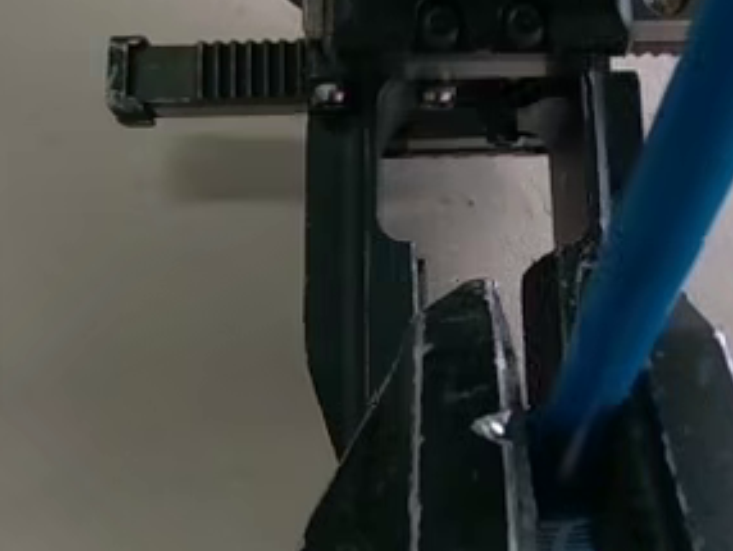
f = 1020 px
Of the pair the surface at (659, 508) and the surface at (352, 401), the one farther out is the surface at (352, 401).
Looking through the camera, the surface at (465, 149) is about 0.16m away.
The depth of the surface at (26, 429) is 0.14m.
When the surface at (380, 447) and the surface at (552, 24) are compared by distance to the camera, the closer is the surface at (380, 447).
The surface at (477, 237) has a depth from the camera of 0.15m.
